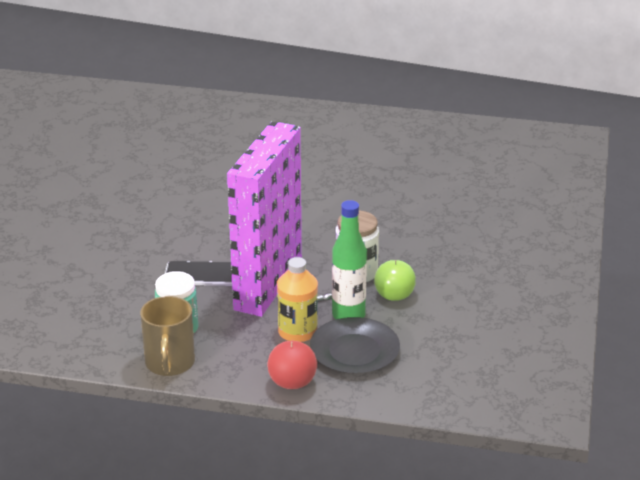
Query: depth from camera for the box at [264, 216]
Result: About 2.34 metres.
Query: Calculate the distance from the box at [264, 216] to the spot at [269, 264].
Result: Around 0.11 metres.
Query: Checking: how far is the bottle at [297, 302] from my camera right now?
Result: Its depth is about 2.33 metres.
Query: Report the depth value at the phone at [204, 272].
Result: It's roughly 2.54 metres from the lens.
Query: Depth estimate for the mug at [168, 335], please.
Result: That's 2.25 metres.
Query: please estimate depth for the spot at [269, 264]
Result: That's 2.42 metres.
Query: I want to know how far the bottle at [297, 302] is from the phone at [204, 272].
Result: 0.28 metres or so.
